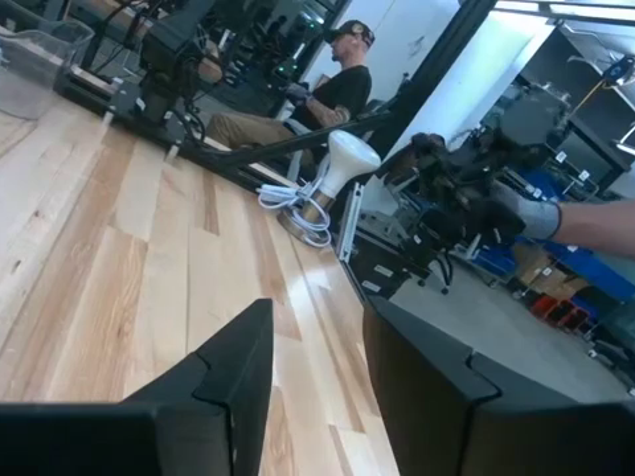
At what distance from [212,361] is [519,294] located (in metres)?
6.024

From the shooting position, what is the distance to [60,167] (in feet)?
1.460

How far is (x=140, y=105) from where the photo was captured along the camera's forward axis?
65.0 centimetres

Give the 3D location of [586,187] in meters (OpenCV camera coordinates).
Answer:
(3.033, -0.575, 5.072)

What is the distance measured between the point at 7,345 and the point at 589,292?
6.136m

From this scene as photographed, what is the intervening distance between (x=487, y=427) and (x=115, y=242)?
0.405 meters

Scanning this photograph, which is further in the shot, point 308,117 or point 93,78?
point 308,117

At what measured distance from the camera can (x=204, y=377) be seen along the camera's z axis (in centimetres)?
6.3

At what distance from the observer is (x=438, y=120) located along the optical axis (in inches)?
189.81

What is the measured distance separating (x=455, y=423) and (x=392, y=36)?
16.001 feet

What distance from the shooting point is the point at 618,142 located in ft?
16.123

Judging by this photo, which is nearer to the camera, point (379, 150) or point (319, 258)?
point (319, 258)

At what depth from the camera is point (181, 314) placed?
1.228 ft

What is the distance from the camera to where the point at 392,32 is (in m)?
4.396

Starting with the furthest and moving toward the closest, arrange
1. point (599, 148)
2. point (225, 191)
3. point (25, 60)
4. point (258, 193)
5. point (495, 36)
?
point (599, 148), point (495, 36), point (258, 193), point (225, 191), point (25, 60)

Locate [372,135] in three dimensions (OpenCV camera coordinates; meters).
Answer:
(0.093, -0.179, 0.760)

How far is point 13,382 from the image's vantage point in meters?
0.233
